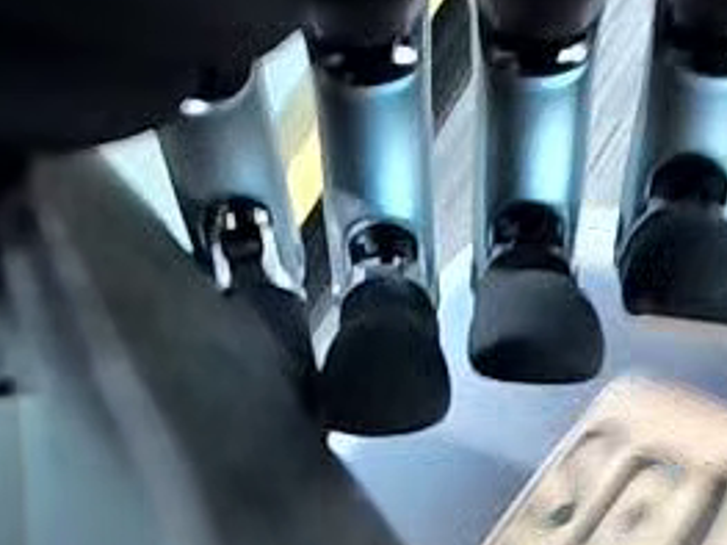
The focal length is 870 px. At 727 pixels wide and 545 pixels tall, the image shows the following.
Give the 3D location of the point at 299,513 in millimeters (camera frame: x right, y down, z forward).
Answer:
(-6, 22, 77)

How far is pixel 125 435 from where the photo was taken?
71 millimetres

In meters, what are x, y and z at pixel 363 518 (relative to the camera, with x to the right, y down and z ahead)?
(0.000, 0.025, 0.086)

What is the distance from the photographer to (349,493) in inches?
3.43

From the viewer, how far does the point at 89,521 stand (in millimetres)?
68

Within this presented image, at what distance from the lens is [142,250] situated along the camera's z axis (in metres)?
0.087

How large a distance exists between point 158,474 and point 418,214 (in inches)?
2.64

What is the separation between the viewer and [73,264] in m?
0.081

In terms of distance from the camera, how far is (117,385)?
0.074m

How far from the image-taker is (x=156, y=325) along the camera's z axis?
80 mm

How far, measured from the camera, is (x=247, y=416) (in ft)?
0.267

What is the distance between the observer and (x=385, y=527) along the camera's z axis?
0.296 ft

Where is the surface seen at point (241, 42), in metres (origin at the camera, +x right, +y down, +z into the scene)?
(-0.010, -0.019, 0.076)
